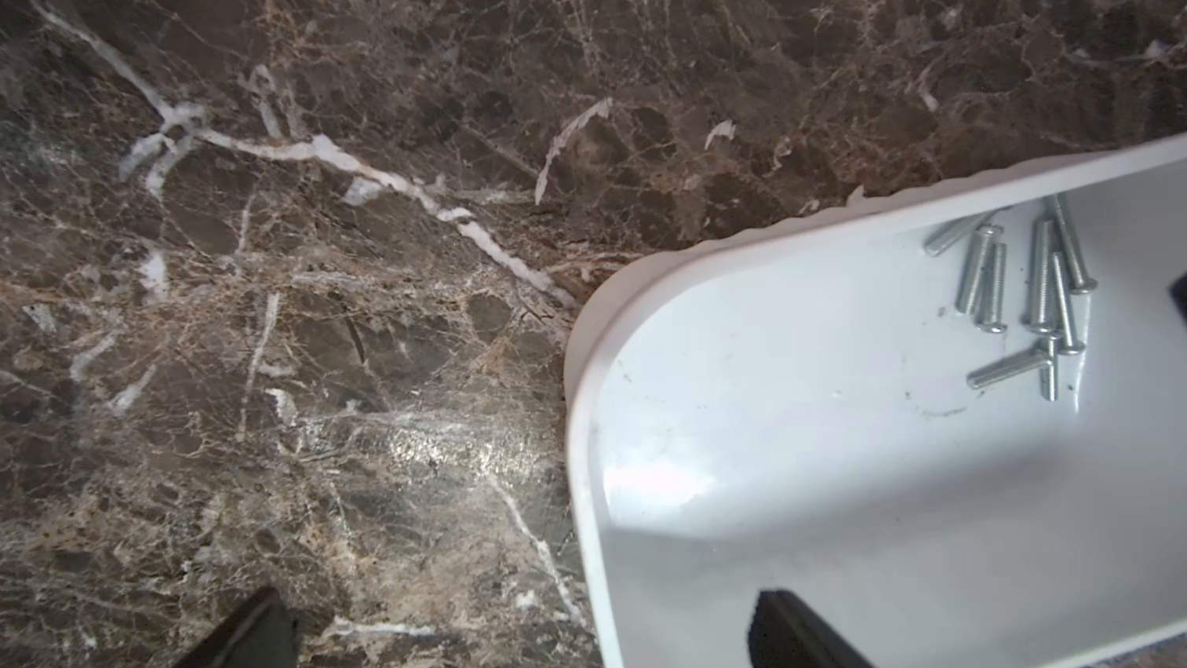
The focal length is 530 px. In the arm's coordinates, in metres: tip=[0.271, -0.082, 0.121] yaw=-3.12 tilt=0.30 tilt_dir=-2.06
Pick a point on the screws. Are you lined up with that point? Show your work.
Screws: at (1038, 286)
Going straight down, the gripper lands at: (481, 397)
Error right in the picture ≈ 0.228 m
Error up in the picture ≈ 0.036 m
Picture right, in the arm's axes = (cos(yaw), sin(yaw)) = (cos(-3.12), sin(-3.12)) = (-1.000, -0.022)
Picture up, in the arm's axes = (-sin(yaw), cos(yaw)) = (0.022, -1.000)
Move = error right × picture right + error up × picture up = 0.228 × (-1.000, -0.022) + 0.036 × (0.022, -1.000) = (-0.227, -0.041) m
Goal = tip + move = (0.271, -0.082) + (-0.227, -0.041) = (0.044, -0.123) m
Length of the move = √((-0.227)² + (-0.041)²) = 0.231 m
Lined up (within 0.02 m)? 0.231 ≥ 0.02, so no
